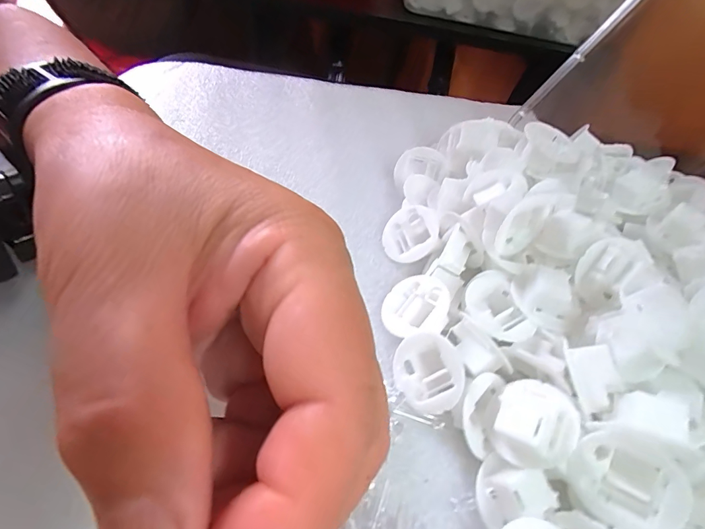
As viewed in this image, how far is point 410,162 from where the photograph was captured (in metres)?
0.270

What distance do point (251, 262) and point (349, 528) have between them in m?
0.115

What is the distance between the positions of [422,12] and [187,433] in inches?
20.02

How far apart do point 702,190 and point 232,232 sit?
306mm

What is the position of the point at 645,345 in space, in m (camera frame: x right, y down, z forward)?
(0.113, 0.031, 0.170)

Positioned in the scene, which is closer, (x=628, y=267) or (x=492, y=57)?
(x=628, y=267)

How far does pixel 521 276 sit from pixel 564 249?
0.024 metres

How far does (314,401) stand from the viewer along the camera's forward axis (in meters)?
0.074

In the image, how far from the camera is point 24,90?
0.142m

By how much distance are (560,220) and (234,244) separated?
17.4 cm

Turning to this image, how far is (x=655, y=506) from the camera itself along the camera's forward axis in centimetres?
14.9

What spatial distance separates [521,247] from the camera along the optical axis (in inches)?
8.56

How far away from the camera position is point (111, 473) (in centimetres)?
6.7

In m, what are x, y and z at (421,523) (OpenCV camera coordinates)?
(0.025, 0.095, 0.164)

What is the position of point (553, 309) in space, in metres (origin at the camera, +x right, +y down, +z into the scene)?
(0.089, 0.019, 0.194)

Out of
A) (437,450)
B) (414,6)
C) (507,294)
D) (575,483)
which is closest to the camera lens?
(575,483)

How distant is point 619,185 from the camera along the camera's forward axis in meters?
0.251

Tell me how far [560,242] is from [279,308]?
16.9 cm

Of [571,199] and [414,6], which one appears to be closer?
[571,199]

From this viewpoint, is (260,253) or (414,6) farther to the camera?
(414,6)

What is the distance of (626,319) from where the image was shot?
0.174m

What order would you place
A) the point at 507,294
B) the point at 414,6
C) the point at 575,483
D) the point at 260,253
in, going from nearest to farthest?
the point at 260,253 → the point at 575,483 → the point at 507,294 → the point at 414,6

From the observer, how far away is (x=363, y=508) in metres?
0.159
